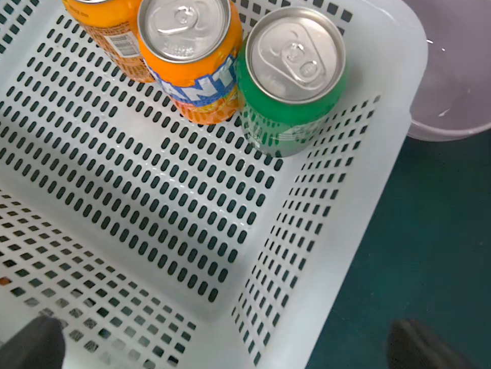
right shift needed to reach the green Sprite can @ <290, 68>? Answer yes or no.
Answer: yes
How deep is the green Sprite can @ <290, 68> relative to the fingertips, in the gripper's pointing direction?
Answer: 12.4 cm
